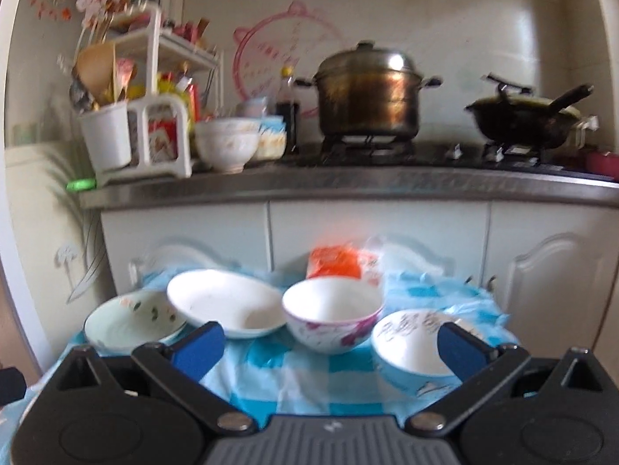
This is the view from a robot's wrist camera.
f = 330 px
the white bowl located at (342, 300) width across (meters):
0.100
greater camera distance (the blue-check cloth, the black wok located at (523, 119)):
black wok
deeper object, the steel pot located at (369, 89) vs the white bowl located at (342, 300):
steel pot
